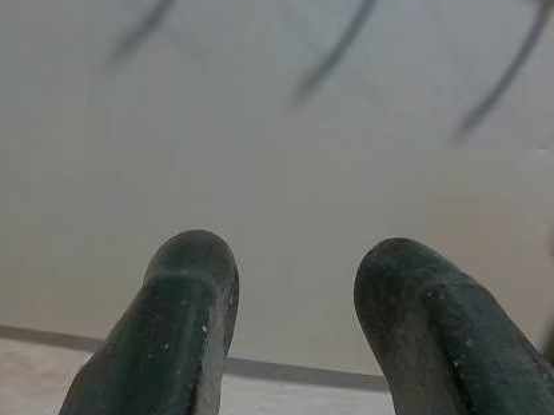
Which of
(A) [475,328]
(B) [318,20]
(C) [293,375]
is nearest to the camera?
(A) [475,328]

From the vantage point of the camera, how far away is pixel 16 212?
0.597ft

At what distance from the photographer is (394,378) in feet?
0.286

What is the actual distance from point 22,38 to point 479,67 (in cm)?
14.8

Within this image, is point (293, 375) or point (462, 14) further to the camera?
point (293, 375)

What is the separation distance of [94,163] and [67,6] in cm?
4.9

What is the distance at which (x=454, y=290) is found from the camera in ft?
0.246

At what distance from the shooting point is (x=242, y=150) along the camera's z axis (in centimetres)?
18.3

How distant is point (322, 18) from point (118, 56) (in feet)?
0.214

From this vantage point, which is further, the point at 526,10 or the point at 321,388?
the point at 321,388

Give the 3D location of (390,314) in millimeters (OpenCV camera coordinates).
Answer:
(18, 17, 87)

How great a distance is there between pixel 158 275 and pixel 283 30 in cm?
11.6

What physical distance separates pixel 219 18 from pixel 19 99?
68mm

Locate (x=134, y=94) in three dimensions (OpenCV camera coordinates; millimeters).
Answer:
(-45, -36, 174)

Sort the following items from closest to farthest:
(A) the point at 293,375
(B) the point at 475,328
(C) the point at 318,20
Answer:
(B) the point at 475,328
(C) the point at 318,20
(A) the point at 293,375

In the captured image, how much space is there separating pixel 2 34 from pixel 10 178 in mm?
46

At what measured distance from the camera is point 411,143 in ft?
0.629

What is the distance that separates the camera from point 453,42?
18.1cm

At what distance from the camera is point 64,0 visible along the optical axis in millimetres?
162

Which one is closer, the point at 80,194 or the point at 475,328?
the point at 475,328

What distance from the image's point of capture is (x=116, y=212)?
18.6 centimetres

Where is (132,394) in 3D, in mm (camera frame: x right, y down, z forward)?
(-15, 20, 58)

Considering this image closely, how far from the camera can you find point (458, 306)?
0.071 metres
